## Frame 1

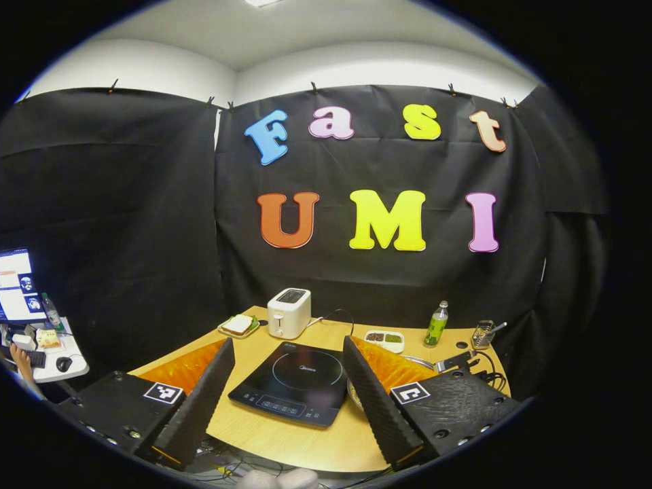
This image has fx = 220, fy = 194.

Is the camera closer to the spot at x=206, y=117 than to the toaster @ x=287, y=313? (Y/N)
N
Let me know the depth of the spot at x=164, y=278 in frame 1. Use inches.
30.5
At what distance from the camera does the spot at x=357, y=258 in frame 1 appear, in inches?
36.1
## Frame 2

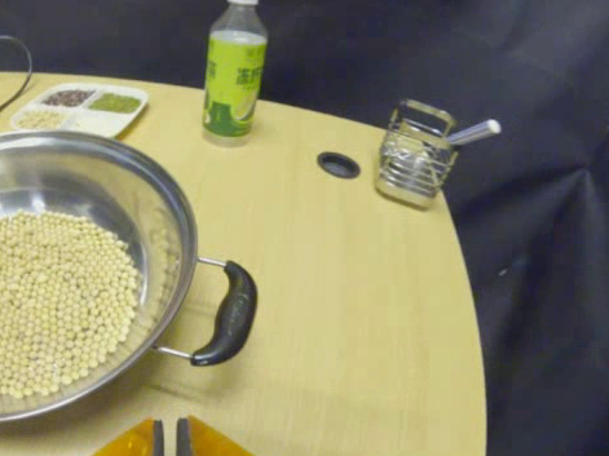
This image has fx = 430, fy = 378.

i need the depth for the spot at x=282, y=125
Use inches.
22.4
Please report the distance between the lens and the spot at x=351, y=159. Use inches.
21.0
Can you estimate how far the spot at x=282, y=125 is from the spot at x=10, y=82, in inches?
18.4
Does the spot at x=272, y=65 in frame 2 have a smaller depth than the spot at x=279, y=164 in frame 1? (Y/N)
Y
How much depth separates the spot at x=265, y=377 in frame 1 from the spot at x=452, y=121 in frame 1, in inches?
11.8
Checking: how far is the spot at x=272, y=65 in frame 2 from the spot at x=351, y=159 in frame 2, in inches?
11.6
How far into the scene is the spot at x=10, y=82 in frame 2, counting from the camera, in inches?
20.9
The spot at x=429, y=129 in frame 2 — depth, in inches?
16.8
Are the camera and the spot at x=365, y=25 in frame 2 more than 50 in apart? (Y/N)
N
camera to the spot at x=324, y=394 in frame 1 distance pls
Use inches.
15.7
